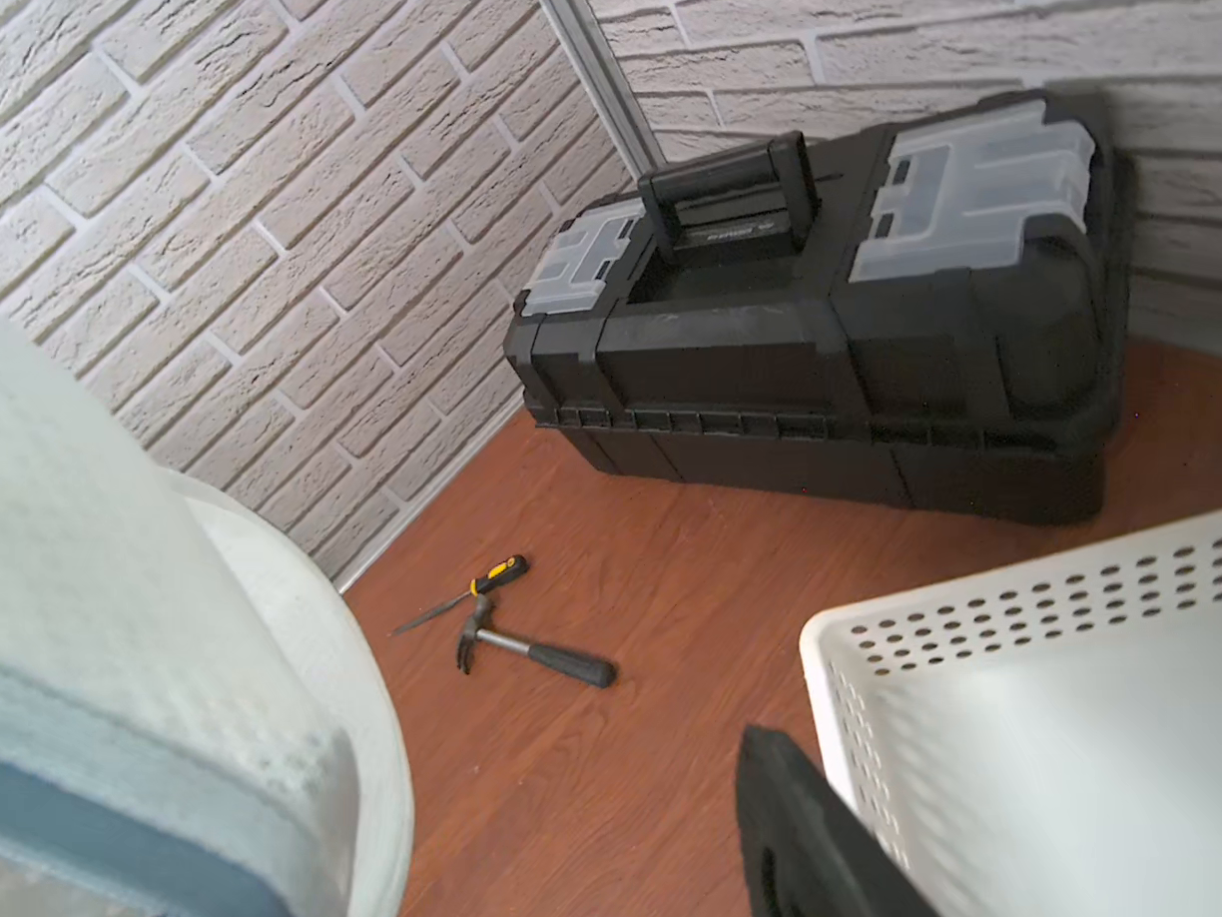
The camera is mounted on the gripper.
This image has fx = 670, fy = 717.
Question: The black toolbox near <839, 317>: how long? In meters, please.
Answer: 0.403 meters

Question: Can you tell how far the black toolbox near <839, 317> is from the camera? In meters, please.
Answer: 0.381 meters

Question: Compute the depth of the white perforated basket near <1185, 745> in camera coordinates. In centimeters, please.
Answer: 31.8 centimeters

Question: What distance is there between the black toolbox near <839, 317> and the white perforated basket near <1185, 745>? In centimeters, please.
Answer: 24.7 centimeters

